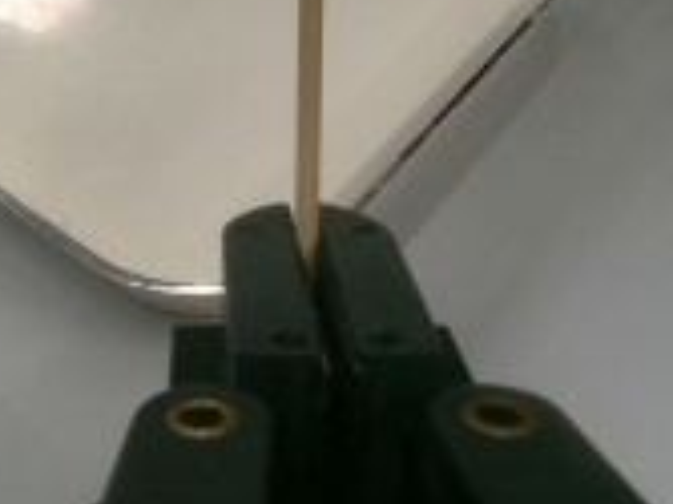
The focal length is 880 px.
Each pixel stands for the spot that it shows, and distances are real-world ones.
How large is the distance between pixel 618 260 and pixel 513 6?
0.247 ft

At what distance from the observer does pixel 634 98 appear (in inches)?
8.13

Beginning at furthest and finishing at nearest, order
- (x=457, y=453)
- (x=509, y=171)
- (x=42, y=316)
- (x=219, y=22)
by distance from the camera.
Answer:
(x=219, y=22)
(x=509, y=171)
(x=42, y=316)
(x=457, y=453)

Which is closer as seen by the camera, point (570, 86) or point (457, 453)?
point (457, 453)

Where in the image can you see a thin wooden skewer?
(312, 86)

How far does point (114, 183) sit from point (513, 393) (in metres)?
0.123

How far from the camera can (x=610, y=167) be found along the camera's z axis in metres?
0.194

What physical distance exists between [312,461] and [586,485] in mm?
25

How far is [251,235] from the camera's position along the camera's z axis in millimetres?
99

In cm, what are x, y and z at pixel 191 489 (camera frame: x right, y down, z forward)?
(-1.1, 1.7, 6.3)

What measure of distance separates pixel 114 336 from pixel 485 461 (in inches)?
4.17

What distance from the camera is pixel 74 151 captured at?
184 mm

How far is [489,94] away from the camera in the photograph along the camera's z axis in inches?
8.05

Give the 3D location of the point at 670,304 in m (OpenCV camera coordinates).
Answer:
(0.061, 0.010, 0.174)

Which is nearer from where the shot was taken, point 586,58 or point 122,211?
point 122,211

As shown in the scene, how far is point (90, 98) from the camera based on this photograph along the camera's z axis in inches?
7.62

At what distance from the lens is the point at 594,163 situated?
0.194 metres

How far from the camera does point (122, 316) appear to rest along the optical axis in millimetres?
162
